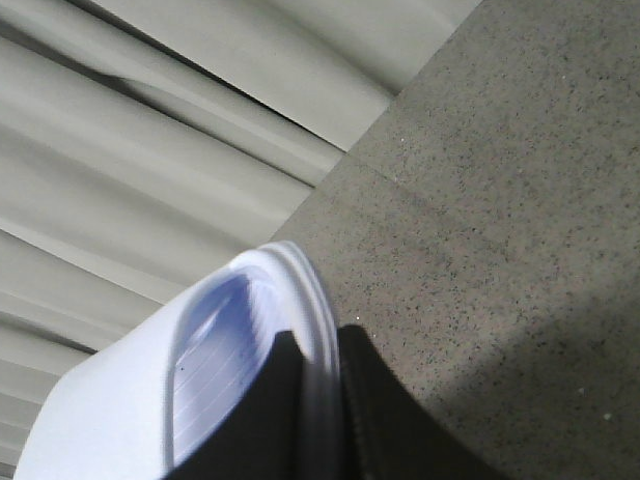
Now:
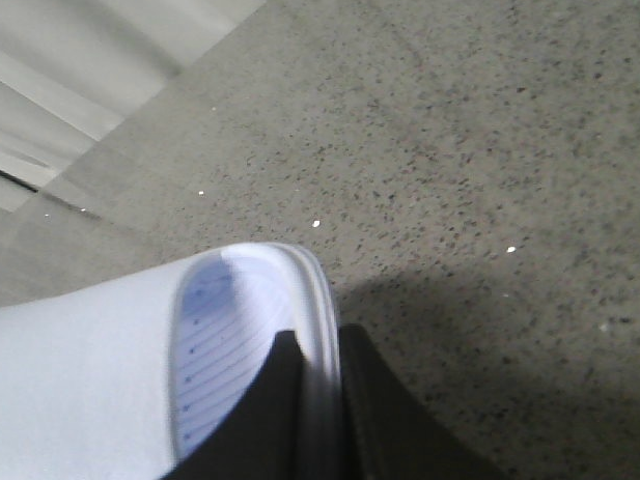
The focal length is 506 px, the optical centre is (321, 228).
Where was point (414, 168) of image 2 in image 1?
[428, 286]
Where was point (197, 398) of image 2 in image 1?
hidden
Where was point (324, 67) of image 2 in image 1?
[360, 233]
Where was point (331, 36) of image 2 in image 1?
[361, 211]
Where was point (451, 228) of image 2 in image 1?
[455, 317]
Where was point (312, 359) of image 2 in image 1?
moved
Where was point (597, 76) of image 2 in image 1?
[511, 214]
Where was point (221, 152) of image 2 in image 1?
hidden
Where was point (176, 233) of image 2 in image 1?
hidden
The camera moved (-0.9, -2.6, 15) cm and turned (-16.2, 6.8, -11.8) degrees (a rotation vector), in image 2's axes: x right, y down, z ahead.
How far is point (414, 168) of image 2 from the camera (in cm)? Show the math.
Same point in image 1: (428, 286)
Lens distortion: small
Without the rotation = (428, 286) rotated by (16.2, -6.8, 11.8) degrees = (368, 157)
Parallax in x = 368 - 414 = -46 px
Pixels from centre = 368 - 321 = 47 px
Depth = (focal length * move right - pixels from centre * move ahead) / parallax = (506 * (-0.9) - 47 * 15) / (-46) = (-455.4 - 705) / (-46) = -1160.4 / (-46) = 25.2 cm
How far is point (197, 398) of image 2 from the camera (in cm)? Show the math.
Same point in image 1: hidden, so can't triangulate
Estimated depth: about 14.7 cm
